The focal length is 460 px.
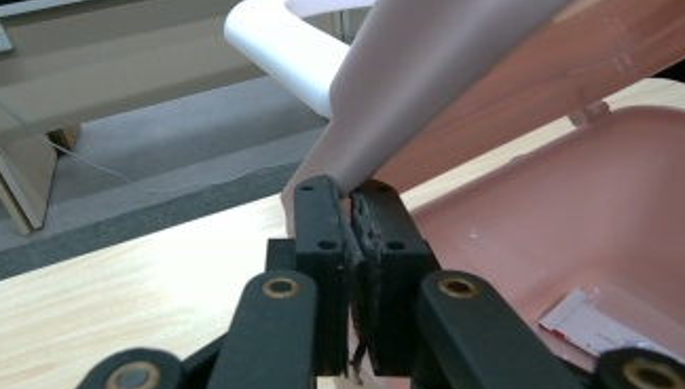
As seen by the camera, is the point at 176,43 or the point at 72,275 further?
the point at 176,43

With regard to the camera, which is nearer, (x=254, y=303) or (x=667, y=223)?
(x=254, y=303)

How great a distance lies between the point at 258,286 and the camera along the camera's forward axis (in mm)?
70

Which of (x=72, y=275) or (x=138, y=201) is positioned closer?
(x=72, y=275)

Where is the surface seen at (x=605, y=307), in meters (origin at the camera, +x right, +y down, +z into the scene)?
(0.158, 0.068, 0.293)

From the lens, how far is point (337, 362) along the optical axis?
0.275 ft

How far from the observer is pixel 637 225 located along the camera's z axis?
0.282 meters

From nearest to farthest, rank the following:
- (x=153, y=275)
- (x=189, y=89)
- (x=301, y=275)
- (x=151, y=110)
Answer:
1. (x=301, y=275)
2. (x=153, y=275)
3. (x=189, y=89)
4. (x=151, y=110)

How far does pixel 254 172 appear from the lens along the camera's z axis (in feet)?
5.388

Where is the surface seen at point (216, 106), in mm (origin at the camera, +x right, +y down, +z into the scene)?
(-605, -421, 2139)

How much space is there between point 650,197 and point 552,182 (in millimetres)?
68

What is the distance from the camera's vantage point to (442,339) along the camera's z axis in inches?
2.53

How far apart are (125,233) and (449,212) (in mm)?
1402

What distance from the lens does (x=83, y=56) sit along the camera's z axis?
1.257 metres

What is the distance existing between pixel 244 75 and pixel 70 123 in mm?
567

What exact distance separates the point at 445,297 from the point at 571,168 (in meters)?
0.210

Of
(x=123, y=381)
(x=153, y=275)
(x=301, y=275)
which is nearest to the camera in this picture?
(x=123, y=381)

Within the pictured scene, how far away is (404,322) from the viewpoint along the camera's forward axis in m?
0.082

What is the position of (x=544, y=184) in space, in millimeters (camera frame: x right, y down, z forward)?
(103, -5, 244)

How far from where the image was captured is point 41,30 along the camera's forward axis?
117.8cm

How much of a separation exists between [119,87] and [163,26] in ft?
0.784

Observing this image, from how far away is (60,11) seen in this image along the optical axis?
3.838ft

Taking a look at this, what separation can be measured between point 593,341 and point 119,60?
139.9 cm
